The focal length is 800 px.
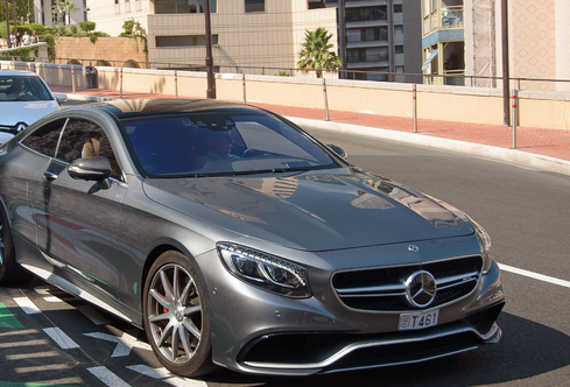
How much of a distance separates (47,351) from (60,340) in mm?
219

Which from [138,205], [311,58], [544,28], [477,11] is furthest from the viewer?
[311,58]

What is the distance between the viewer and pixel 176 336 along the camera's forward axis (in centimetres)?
456

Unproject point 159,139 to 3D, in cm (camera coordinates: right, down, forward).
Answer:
(-87, -38, 552)

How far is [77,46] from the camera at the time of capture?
76893 mm

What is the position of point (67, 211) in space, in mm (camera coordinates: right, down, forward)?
(-1555, 129, 5671)

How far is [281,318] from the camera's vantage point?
13.2 feet

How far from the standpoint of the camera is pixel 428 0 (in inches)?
2024

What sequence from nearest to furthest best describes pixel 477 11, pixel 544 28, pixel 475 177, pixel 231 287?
1. pixel 231 287
2. pixel 475 177
3. pixel 544 28
4. pixel 477 11

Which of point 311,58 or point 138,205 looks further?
point 311,58

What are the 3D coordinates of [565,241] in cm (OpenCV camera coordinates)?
(292, 50, 843)

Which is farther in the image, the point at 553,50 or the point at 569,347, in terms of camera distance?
the point at 553,50

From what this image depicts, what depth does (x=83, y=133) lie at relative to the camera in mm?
5931

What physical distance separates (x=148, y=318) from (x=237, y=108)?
2009 millimetres

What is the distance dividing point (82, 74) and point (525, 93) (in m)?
28.1

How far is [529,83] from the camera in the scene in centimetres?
3272

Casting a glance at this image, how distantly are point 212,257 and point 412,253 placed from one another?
1.05 metres

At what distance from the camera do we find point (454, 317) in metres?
4.36

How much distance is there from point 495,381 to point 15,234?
3.98m

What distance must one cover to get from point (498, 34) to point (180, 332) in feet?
123

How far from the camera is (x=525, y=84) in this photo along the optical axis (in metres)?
32.1

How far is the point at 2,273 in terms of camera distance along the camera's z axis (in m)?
6.66

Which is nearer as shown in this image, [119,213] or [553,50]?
[119,213]
